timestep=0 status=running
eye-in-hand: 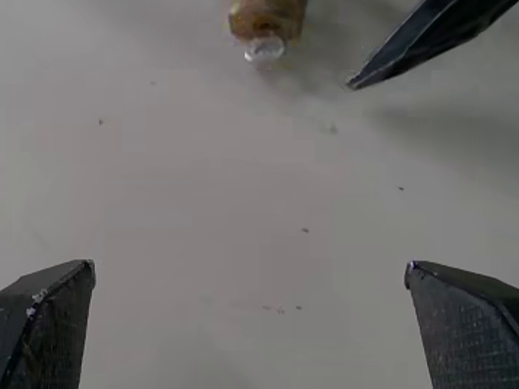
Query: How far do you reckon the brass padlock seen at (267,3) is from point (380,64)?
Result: 4.3cm.
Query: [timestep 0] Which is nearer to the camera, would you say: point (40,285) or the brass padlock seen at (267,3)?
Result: Point (40,285).
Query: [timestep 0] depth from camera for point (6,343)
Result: 6.4cm.
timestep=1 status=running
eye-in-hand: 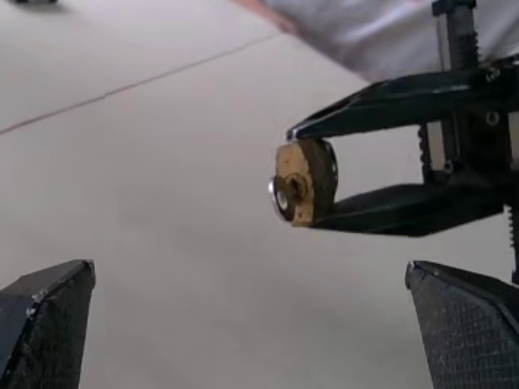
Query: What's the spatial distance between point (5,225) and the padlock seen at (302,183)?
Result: 15.1cm.
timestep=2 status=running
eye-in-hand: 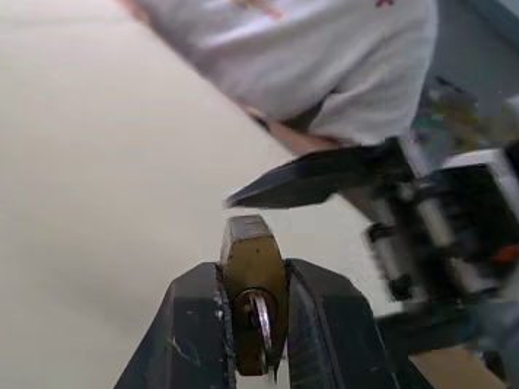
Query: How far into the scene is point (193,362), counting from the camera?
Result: 6.7cm.
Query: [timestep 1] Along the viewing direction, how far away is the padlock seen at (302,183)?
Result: 18.0cm.
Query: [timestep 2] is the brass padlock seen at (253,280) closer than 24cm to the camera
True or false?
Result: True.
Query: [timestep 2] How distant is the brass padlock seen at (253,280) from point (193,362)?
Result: 3.0cm.
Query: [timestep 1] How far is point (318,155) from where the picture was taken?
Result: 18.0cm.
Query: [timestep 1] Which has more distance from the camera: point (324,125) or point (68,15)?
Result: Point (68,15).
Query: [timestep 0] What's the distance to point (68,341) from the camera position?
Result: 8.1cm.
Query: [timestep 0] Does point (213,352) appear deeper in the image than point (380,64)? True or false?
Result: False.
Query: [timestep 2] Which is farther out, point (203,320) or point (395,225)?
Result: Point (395,225).
